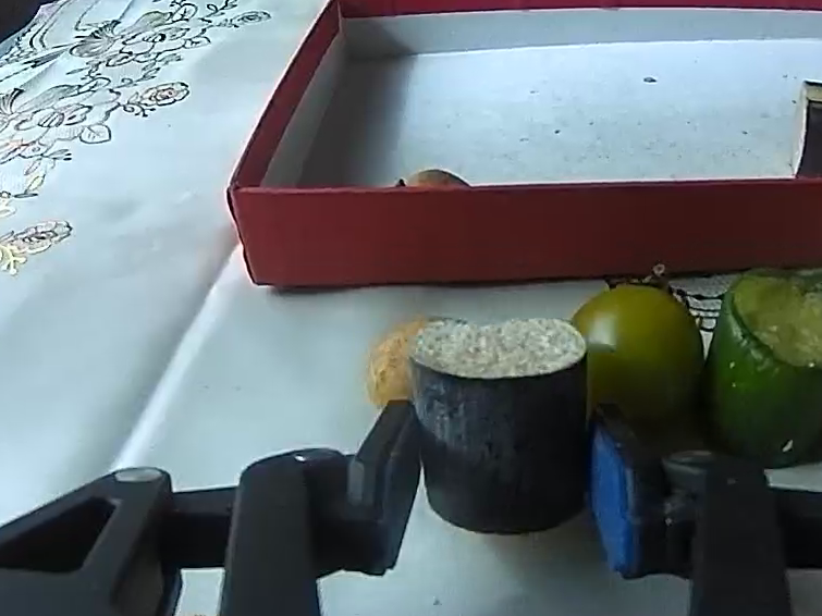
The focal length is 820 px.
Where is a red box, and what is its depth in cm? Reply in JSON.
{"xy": [320, 214], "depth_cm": 21.8}
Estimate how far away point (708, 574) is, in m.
0.07
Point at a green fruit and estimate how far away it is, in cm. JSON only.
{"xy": [647, 347], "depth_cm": 17.0}
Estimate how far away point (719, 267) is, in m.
0.23
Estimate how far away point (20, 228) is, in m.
0.27
